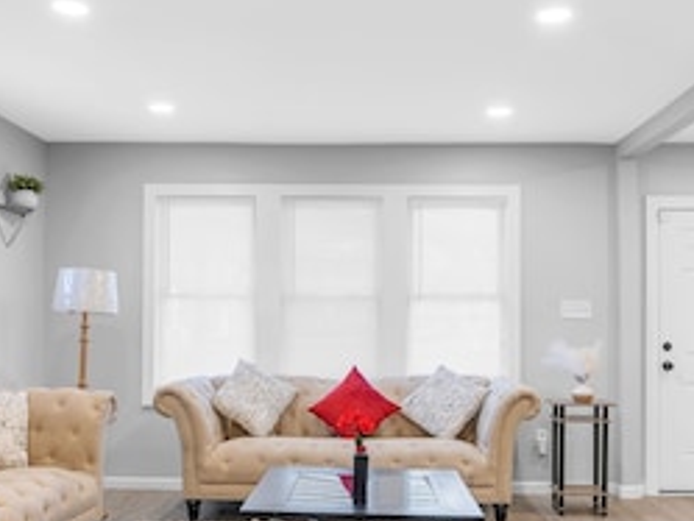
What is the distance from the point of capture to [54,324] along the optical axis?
616cm

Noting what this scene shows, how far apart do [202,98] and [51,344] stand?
7.45 feet

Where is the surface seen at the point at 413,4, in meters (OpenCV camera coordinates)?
(0.28, -1.05, 3.59)

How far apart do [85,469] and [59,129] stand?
2.57 metres

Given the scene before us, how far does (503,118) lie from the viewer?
17.9ft

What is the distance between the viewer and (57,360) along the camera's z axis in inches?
241

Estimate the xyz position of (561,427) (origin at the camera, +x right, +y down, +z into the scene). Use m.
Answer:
(1.40, 1.10, 5.44)

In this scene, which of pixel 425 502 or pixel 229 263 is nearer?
pixel 425 502

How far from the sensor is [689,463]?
5.95 meters

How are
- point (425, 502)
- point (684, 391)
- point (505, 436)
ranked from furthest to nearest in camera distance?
point (684, 391)
point (505, 436)
point (425, 502)

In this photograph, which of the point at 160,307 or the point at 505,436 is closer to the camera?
the point at 505,436

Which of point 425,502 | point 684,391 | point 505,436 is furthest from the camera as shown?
point 684,391

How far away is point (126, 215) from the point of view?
20.4 ft

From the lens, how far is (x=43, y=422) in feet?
14.4

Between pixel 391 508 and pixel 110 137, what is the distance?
3.95 m

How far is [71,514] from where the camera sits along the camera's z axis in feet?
13.2

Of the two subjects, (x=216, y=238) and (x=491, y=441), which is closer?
(x=491, y=441)

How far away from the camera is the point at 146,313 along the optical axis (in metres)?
6.11

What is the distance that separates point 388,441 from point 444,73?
2192 mm

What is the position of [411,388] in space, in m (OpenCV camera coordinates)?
(0.44, 0.89, 5.75)

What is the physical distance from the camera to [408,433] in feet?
18.1

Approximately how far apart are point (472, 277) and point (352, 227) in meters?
0.94

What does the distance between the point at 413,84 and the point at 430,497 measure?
2.38m
